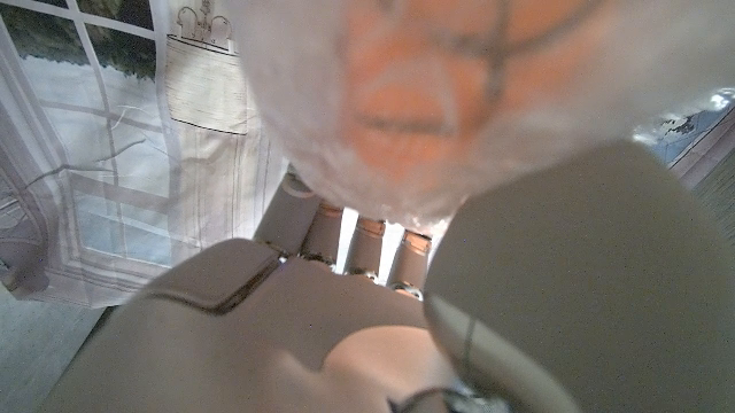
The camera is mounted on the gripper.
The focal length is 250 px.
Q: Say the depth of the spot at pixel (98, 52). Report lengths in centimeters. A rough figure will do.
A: 35 centimeters, roughly.
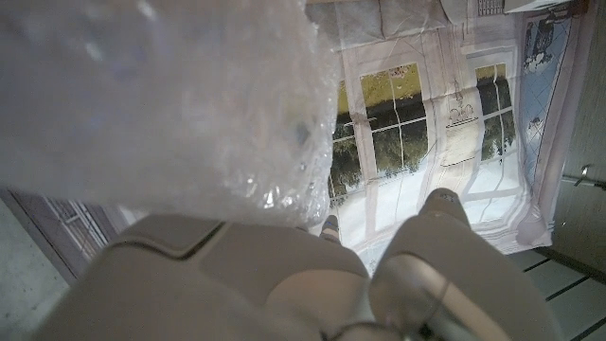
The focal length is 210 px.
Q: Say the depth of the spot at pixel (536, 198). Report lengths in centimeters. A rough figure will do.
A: 78 centimeters, roughly.
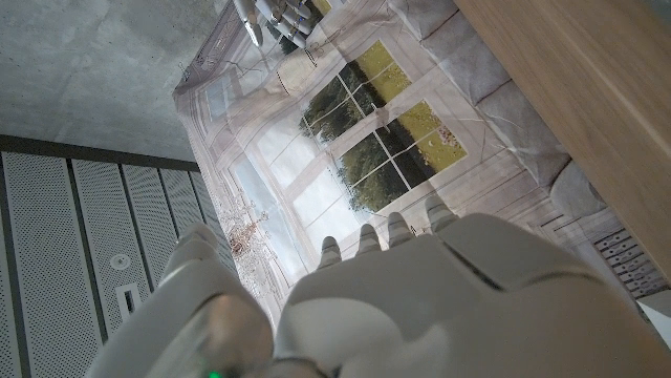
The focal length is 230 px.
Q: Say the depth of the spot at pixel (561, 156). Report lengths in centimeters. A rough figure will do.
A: 42 centimeters, roughly.
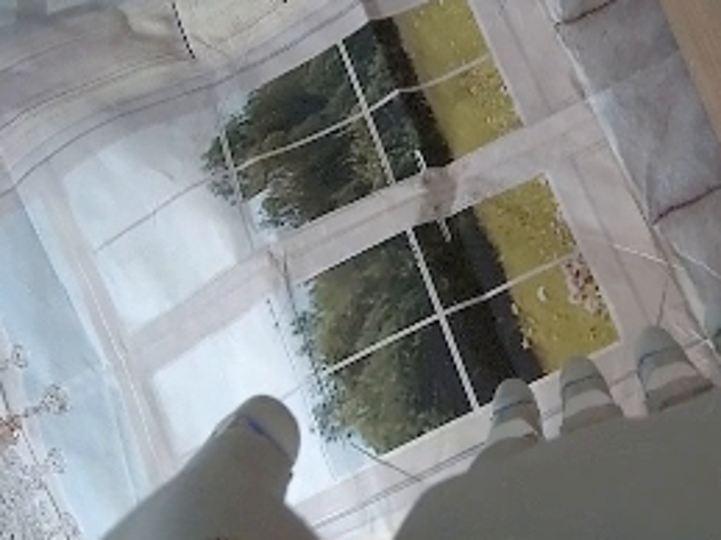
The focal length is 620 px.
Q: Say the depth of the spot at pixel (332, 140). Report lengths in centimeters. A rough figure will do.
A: 57 centimeters, roughly.
